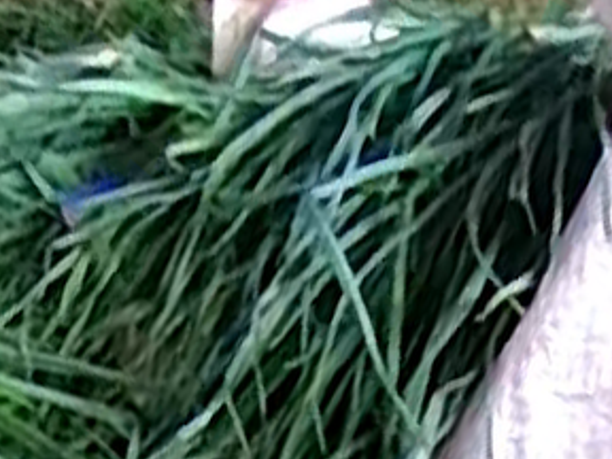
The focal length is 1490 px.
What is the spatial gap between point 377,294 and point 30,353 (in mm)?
257

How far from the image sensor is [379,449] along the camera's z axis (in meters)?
0.972

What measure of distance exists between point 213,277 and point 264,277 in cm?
6.2

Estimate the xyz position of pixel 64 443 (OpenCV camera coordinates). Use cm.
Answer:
(-17.7, 15.7, 108.6)

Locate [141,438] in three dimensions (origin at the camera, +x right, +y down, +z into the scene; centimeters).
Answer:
(-11.9, 15.2, 107.4)

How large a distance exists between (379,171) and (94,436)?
285mm

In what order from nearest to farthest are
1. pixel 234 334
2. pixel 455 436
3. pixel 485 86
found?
pixel 455 436, pixel 234 334, pixel 485 86

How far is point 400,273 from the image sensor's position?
3.426ft

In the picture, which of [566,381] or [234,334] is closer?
[566,381]

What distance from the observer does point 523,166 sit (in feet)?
3.463

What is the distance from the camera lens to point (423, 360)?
3.226ft

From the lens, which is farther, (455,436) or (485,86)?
(485,86)

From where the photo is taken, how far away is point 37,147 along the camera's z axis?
4.137 ft

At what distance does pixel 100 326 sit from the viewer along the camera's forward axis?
1101 millimetres

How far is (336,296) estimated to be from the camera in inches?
40.64

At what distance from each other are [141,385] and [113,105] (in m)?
0.332

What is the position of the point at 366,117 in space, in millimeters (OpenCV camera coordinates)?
(44, -81, 1095)

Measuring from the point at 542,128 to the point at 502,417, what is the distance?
239mm

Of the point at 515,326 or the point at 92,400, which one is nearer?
the point at 515,326

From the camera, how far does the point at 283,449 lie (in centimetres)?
100.1

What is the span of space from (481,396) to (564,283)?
9.0cm

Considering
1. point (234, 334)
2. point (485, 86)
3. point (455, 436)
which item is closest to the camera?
point (455, 436)

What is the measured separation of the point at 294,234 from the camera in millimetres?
1037
